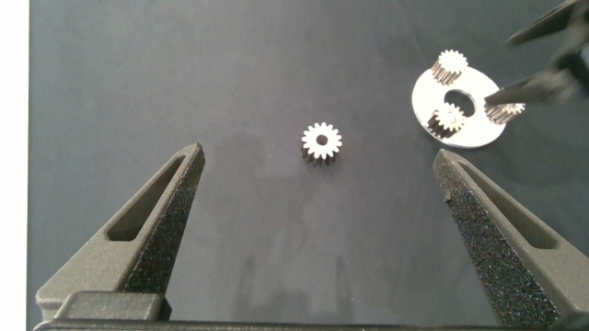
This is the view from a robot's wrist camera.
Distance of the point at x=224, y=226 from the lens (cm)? 37 cm
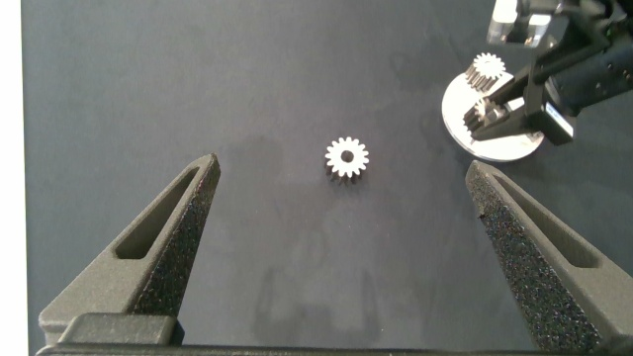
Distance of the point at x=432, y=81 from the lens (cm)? 45 cm
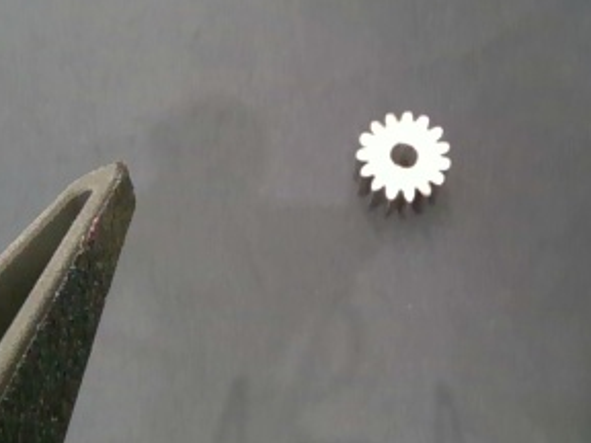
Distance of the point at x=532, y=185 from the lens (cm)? 38 cm
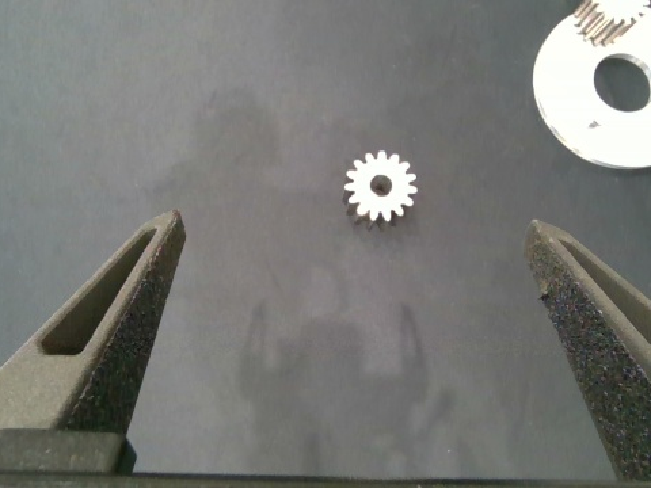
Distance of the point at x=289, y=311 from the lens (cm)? 32 cm
